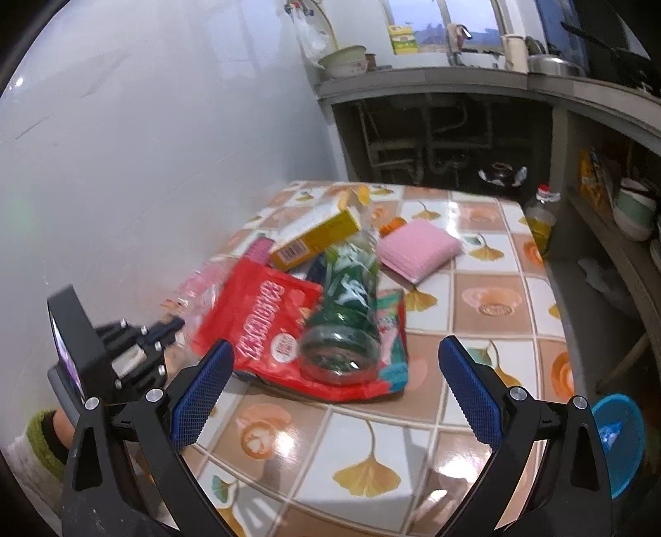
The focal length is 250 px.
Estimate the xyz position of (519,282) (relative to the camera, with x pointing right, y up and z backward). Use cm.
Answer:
(22.5, -1.3, -25.9)

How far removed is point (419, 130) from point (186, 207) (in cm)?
123.3

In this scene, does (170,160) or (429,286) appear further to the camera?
(170,160)

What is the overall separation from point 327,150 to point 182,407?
1.148 meters

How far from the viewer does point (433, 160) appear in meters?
1.251

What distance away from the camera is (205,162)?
467 millimetres

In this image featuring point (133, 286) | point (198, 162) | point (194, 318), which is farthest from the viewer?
point (198, 162)

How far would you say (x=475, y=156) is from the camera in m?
1.117

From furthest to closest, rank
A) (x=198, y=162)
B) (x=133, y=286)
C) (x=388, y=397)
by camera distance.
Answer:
(x=198, y=162) → (x=133, y=286) → (x=388, y=397)

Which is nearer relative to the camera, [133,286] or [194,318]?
[194,318]

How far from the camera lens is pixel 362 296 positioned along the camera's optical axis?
0.222 meters

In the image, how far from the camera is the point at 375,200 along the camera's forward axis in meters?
0.499

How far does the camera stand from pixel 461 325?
24.2 cm

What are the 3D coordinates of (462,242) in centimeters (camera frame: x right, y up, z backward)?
(18.3, 4.4, -34.4)

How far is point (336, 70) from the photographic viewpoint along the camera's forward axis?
33.05 inches

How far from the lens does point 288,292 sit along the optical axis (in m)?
0.281

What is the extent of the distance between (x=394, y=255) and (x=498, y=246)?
0.523ft

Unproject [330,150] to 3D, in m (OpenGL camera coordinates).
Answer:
(-0.038, 0.560, -1.077)

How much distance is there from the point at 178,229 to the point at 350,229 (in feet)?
1.183

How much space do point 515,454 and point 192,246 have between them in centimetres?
55.1

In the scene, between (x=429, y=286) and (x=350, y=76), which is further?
(x=350, y=76)

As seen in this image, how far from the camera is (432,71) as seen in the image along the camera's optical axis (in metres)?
0.703

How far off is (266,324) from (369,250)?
13.5 cm
